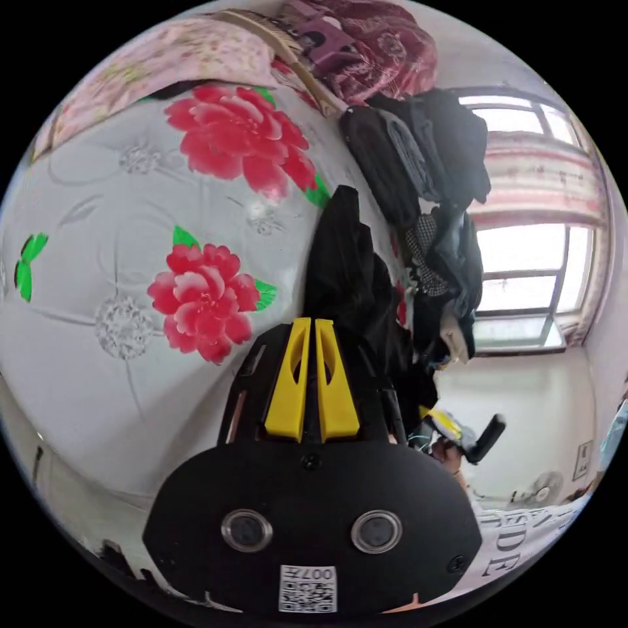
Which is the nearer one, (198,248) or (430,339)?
(198,248)

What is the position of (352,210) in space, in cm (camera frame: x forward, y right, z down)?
(23.1, 5.2, -15.3)

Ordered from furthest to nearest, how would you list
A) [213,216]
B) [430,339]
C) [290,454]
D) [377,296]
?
[430,339] → [377,296] → [213,216] → [290,454]

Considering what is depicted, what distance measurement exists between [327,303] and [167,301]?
147 mm

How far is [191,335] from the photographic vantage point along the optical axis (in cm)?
10.1

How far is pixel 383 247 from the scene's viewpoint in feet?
1.445

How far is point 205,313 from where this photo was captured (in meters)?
0.110

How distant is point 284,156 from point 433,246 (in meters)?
0.520

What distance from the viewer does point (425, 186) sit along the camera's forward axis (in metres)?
0.420

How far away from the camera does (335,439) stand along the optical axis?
60 millimetres

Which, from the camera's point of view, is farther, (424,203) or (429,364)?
(429,364)

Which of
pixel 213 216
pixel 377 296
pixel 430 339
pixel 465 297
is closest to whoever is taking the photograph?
pixel 213 216

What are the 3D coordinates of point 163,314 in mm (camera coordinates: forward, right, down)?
(87, -90, -3)

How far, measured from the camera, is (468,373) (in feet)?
6.022

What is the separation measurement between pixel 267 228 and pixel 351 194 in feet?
0.526

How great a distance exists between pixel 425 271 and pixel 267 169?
62.9 cm

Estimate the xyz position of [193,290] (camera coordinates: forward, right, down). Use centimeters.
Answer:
(10.5, -8.0, -1.9)

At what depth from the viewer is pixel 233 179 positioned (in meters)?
0.126

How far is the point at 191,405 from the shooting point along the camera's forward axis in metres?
0.093

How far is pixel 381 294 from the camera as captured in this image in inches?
11.04

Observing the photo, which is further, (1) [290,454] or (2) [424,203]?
(2) [424,203]

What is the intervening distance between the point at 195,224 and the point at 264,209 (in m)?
0.071

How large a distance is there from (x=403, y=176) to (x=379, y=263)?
0.364 meters
